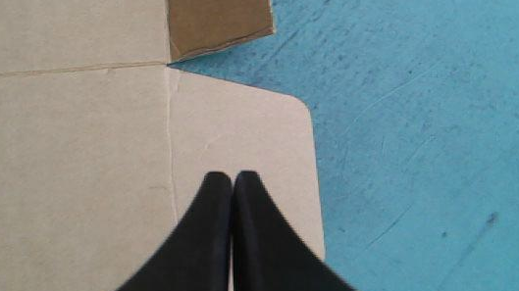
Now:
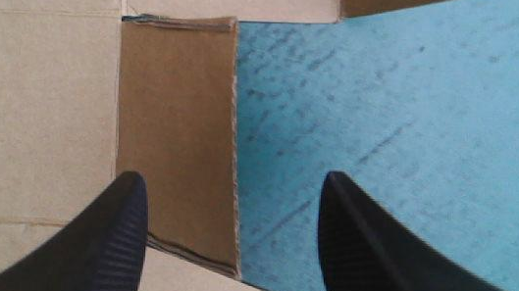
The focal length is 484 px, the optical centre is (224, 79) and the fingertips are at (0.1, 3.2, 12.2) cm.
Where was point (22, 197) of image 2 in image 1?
[103, 50]
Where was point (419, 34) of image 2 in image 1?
out of view
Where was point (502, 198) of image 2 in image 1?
[412, 15]
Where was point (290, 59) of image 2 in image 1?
out of view
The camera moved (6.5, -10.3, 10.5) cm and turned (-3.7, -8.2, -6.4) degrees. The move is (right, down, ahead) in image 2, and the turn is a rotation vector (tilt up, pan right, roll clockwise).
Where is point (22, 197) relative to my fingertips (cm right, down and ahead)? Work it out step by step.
Match in image 1: (103, 50)
Lens distortion: small
Corrected for the turn = (103, 50) rotated by (3.7, 8.2, 6.4) degrees = (179, 10)
Parallax in y = 10 − 197 = -187 px
Pixels from centre = 10 − 79 = -69 px
Depth = (focal length × move down − pixels from centre × move ahead) / parallax = (484 × (-10.3) − (-69) × 10.5) / (-187) = (-4985.2 − (-724.5)) / (-187) = -4260.7 / (-187) = 22.8 cm
Right of the camera = (x − centre x) × depth / focal length = (22 − 224) × 22.8 / 484 = -9.5 cm
Down from the camera = (y − centre y) × depth / focal length = (197 − 79) × 22.8 / 484 = 5.6 cm
From the fingertips = (right, down, depth) − fingertips = (-9.5, 5.6, 22.8) − (0.1, 3.2, 12.2) = (-9.6, 2.4, 10.6) cm
Between the fingers? no
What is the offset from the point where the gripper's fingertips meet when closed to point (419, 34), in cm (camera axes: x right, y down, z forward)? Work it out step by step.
Match in image 1: out of view, so can't triangulate
Depth by eye ≈ 22.4 cm
Right of the camera = (x − centre x) × depth / focal length = (419 − 224) × 22.4 / 484 = 9.0 cm
Down from the camera = (y − centre y) × depth / focal length = (34 − 79) × 22.4 / 484 = -2.1 cm
From the fingertips = (right, down, depth) − fingertips = (9.0, -2.1, 22.4) − (0.1, 3.2, 12.2) = (8.9, -5.3, 10.2) cm
Between the fingers? no
